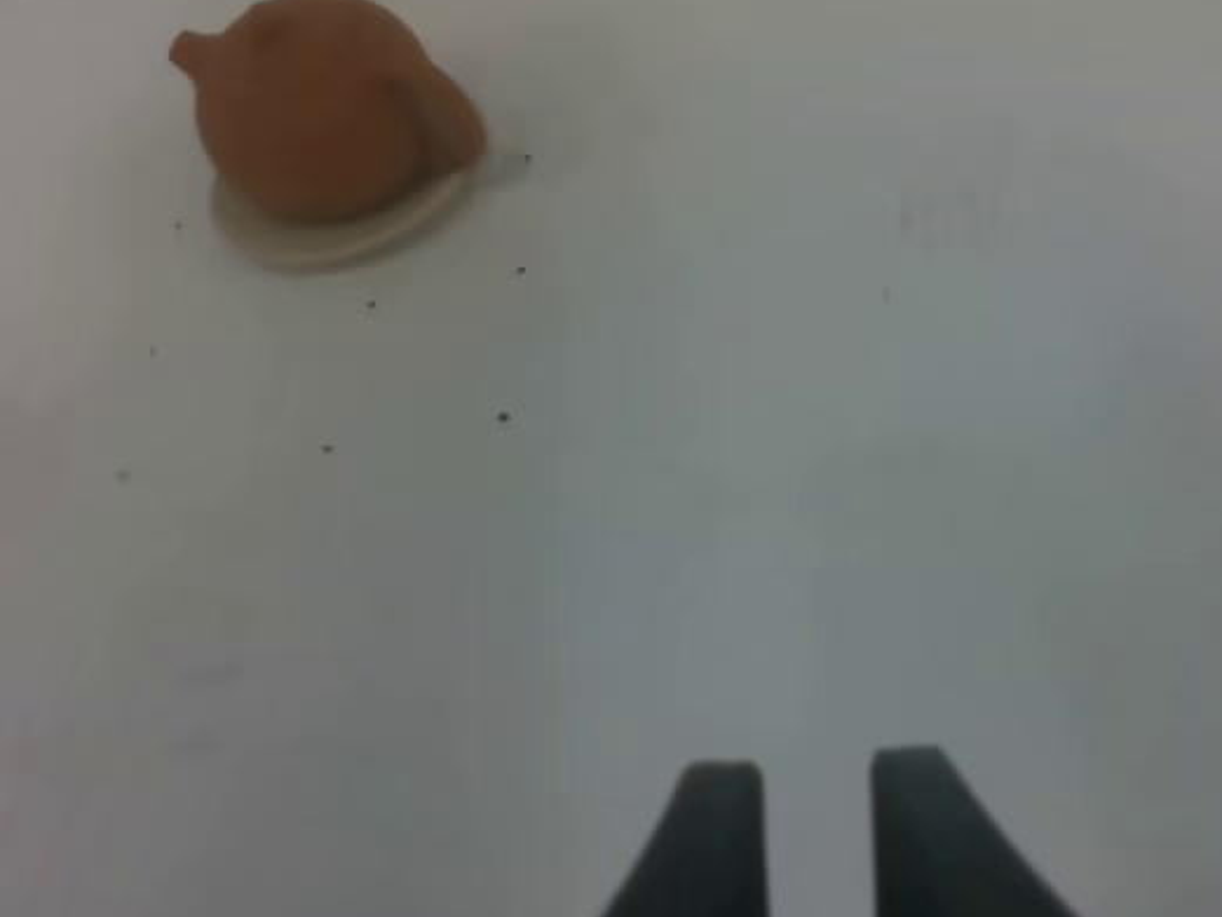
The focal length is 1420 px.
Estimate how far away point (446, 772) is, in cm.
40.0
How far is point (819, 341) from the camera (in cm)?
47.2
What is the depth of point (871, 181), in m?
0.514
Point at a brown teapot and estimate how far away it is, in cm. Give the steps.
Location: (317, 104)
Edge pixels: (208, 150), (433, 62)
Apparent size = sqrt((433 - 208)**2 + (150 - 62)**2) = 242 px
Actual size ~ 8.6 cm
Depth = focal length * actual size / apparent size = 1420 * 8.6 / 242 = 50.5 cm
